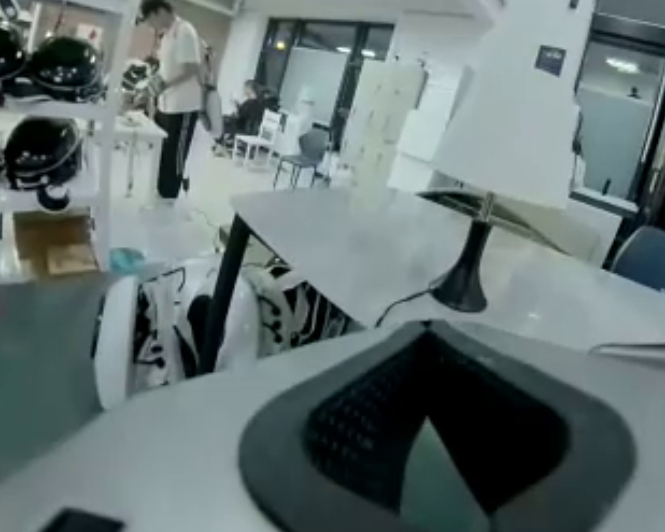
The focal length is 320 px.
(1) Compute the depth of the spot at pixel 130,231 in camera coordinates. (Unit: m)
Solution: 2.14m
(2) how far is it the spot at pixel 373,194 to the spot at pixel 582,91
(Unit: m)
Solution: 3.18m
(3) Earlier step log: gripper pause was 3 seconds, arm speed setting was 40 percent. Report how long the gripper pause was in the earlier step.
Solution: The gripper pause was 3 seconds.
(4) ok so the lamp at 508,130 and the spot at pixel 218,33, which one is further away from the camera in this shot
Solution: The spot at pixel 218,33
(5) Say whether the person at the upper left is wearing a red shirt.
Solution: No, it's white.
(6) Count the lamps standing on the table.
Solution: There is one lamp on the table.
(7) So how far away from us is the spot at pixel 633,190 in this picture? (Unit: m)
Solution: 2.30m
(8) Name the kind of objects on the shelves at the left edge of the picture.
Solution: Black helmets
